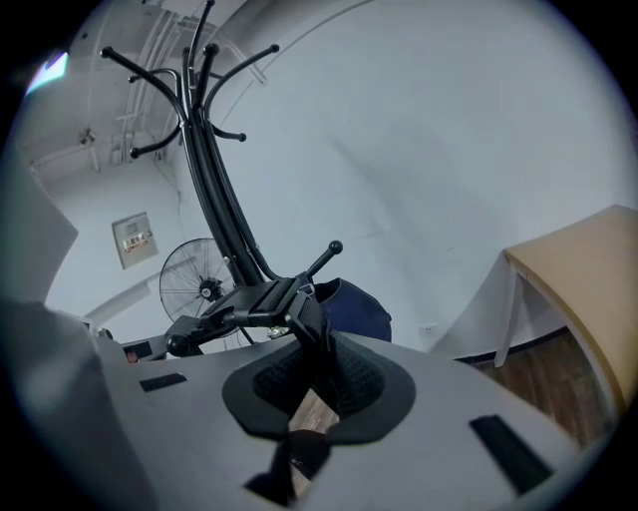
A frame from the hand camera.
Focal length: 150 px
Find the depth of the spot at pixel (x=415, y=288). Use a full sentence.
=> The camera is separated from the spot at pixel (x=415, y=288) by 26.1 in.
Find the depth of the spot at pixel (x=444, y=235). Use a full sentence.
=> The camera is separated from the spot at pixel (x=444, y=235) by 21.4 in.
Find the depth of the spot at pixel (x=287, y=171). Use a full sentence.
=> The camera is separated from the spot at pixel (x=287, y=171) by 29.5 in.
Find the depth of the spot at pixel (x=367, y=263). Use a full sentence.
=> The camera is separated from the spot at pixel (x=367, y=263) by 28.7 in.
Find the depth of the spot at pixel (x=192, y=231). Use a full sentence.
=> The camera is separated from the spot at pixel (x=192, y=231) by 63.5 in.
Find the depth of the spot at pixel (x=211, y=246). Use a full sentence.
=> The camera is separated from the spot at pixel (x=211, y=246) by 41.0 in.
